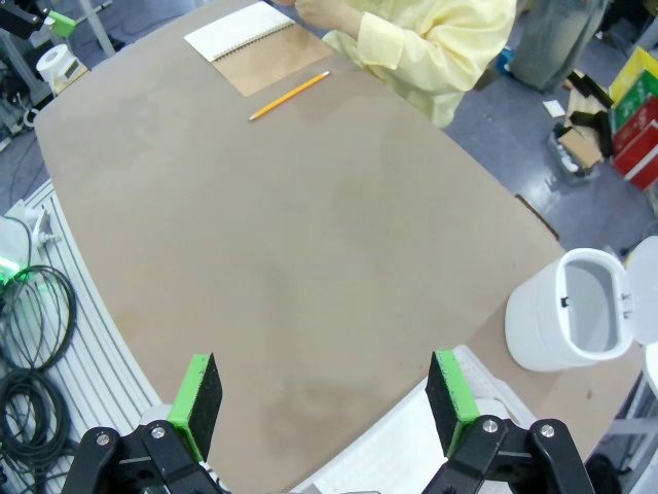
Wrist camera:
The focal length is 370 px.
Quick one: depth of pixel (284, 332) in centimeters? 47.3
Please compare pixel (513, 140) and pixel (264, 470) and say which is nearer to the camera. pixel (264, 470)
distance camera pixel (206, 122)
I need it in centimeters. 59.4
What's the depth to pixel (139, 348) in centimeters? 45.8
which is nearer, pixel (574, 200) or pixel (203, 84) pixel (203, 84)
